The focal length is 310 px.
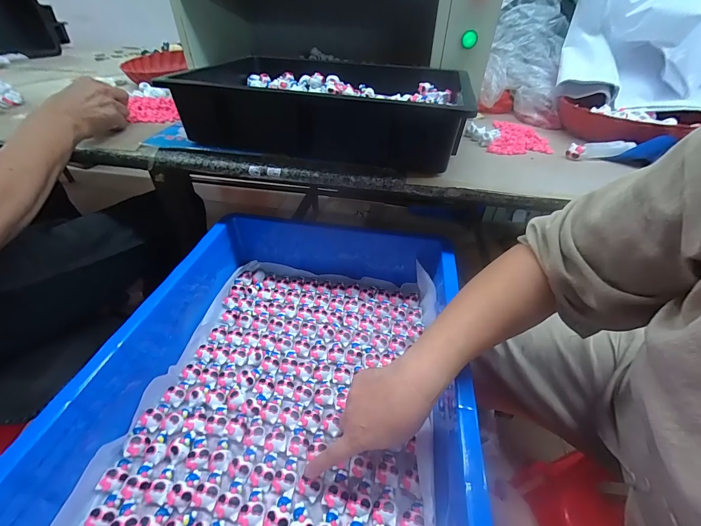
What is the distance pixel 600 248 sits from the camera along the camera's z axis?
258mm

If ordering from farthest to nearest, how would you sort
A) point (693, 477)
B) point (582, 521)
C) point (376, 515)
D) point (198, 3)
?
1. point (198, 3)
2. point (582, 521)
3. point (376, 515)
4. point (693, 477)

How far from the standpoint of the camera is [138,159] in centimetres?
50.6

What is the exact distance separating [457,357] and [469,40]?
59.1 cm

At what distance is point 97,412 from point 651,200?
0.607 meters

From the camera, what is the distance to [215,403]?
15.82 inches

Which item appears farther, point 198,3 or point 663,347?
point 198,3

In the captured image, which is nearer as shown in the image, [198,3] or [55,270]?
[55,270]

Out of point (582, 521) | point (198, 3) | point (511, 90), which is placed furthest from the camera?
point (198, 3)

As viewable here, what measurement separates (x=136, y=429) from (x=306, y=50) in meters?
1.084

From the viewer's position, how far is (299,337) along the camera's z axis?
499 millimetres

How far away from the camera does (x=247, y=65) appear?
67.2 cm

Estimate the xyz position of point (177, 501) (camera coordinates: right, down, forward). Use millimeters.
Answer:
(-179, 247, 322)

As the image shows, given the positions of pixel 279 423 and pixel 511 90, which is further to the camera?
pixel 511 90

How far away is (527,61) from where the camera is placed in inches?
25.69

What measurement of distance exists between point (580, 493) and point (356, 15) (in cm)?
101.1

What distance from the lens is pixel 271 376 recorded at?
445 millimetres

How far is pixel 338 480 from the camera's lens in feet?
1.119

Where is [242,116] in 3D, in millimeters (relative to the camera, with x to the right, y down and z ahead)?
(-159, -215, 458)

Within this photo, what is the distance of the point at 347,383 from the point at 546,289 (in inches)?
10.87

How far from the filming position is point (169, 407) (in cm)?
40.5

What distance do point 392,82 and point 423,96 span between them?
0.380 feet

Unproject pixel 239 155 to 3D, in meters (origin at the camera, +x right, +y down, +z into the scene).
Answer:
(-0.177, -0.171, 0.497)
